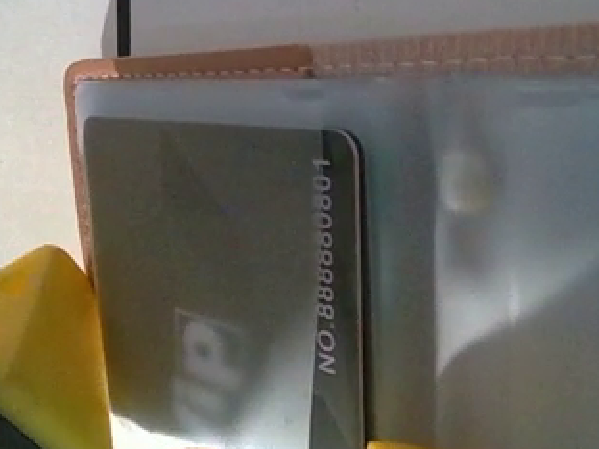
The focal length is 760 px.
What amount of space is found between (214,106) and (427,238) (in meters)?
0.034

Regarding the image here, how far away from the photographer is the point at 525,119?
7.7 cm

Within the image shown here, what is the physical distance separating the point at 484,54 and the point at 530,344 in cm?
3.2

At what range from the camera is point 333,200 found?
9.0 cm

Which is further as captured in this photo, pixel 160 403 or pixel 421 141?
pixel 160 403

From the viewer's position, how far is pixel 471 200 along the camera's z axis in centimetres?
8.2

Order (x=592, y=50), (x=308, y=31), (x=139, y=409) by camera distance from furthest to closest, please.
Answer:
(x=139, y=409) > (x=308, y=31) > (x=592, y=50)

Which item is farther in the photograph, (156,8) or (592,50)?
(156,8)

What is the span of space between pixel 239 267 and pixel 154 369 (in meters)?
0.027

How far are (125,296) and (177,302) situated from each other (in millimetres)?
12

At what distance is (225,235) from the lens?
0.101m

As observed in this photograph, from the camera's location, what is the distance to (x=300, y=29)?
10.2cm

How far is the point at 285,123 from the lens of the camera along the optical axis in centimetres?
9.3

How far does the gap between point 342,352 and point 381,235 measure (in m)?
0.015

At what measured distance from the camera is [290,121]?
0.305ft

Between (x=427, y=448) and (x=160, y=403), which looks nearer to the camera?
(x=427, y=448)

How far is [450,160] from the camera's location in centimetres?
8.3

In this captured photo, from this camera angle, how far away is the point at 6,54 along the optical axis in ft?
0.521

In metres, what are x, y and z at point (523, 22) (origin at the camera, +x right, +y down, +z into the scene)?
(0.024, -0.021, 0.080)

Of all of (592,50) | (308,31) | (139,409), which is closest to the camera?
(592,50)

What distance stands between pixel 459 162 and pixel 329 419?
37 millimetres

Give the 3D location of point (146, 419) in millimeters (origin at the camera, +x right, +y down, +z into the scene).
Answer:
(-24, 31, 121)

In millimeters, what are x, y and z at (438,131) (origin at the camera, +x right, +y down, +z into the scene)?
(15, -10, 83)
